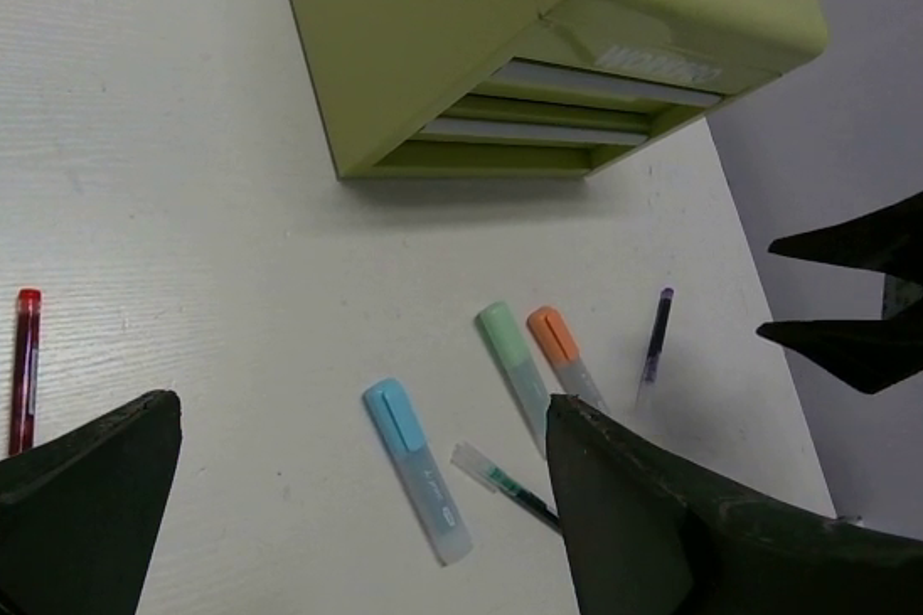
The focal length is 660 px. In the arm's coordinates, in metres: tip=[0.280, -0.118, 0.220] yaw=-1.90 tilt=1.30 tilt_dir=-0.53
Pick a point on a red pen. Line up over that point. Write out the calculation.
Red pen: pixel (27, 342)
Going straight down, the gripper lands at: (112, 492)
Offset right in the image ~ -0.048 m
Offset up in the image ~ 0.063 m
Image right, in the arm's axes = (cos(yaw), sin(yaw)) = (cos(-1.90), sin(-1.90)) = (-0.323, -0.946)
Image up, in the arm's axes = (-sin(yaw), cos(yaw)) = (0.946, -0.323)
Move = offset right * image right + offset up * image up = -0.048 * (-0.323, -0.946) + 0.063 * (0.946, -0.323) = (0.075, 0.025) m
Target = tip + move = (0.280, -0.118) + (0.075, 0.025) = (0.355, -0.093) m
Distance to move = sqrt(0.075**2 + 0.025**2) = 0.079 m
Lined up before moving (within 0.02 m)? 0.079 >= 0.02, so no
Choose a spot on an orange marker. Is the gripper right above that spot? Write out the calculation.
Orange marker: pixel (548, 326)
Going straight down, the gripper lands at: (112, 492)
Offset right in the image ~ 0.292 m
Offset up in the image ~ 0.142 m
Image right, in the arm's axes = (cos(yaw), sin(yaw)) = (cos(-1.90), sin(-1.90)) = (-0.323, -0.946)
Image up, in the arm's axes = (-sin(yaw), cos(yaw)) = (0.946, -0.323)
Move = offset right * image right + offset up * image up = 0.292 * (-0.323, -0.946) + 0.142 * (0.946, -0.323) = (0.040, -0.322) m
Target = tip + move = (0.280, -0.118) + (0.040, -0.322) = (0.320, -0.440) m
Distance to move = sqrt(0.040**2 + (-0.322)**2) = 0.324 m
Lined up (within 0.02 m)? 0.324 >= 0.02, so no
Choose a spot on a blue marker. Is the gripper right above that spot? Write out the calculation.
Blue marker: pixel (386, 398)
Going straight down, the gripper lands at: (112, 492)
Offset right in the image ~ 0.144 m
Offset up in the image ~ 0.064 m
Image right, in the arm's axes = (cos(yaw), sin(yaw)) = (cos(-1.90), sin(-1.90)) = (-0.323, -0.946)
Image up, in the arm's axes = (-sin(yaw), cos(yaw)) = (0.946, -0.323)
Move = offset right * image right + offset up * image up = 0.144 * (-0.323, -0.946) + 0.064 * (0.946, -0.323) = (0.014, -0.157) m
Target = tip + move = (0.280, -0.118) + (0.014, -0.157) = (0.294, -0.275) m
Distance to move = sqrt(0.014**2 + (-0.157)**2) = 0.158 m
Lined up (within 0.02 m)? 0.158 >= 0.02, so no
